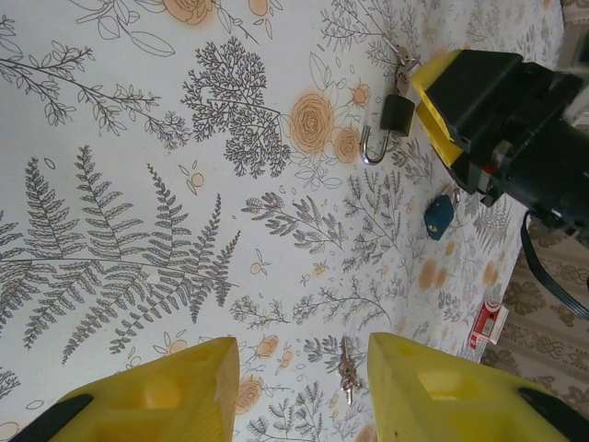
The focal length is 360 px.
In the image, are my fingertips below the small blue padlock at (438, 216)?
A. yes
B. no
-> A
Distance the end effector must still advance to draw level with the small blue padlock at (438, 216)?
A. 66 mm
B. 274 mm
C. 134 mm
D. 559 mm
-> B
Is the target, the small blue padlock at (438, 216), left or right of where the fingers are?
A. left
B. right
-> B
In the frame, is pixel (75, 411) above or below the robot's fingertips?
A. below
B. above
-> A
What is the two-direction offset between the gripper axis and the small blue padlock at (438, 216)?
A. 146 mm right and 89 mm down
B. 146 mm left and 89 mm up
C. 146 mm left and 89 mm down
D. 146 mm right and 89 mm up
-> A
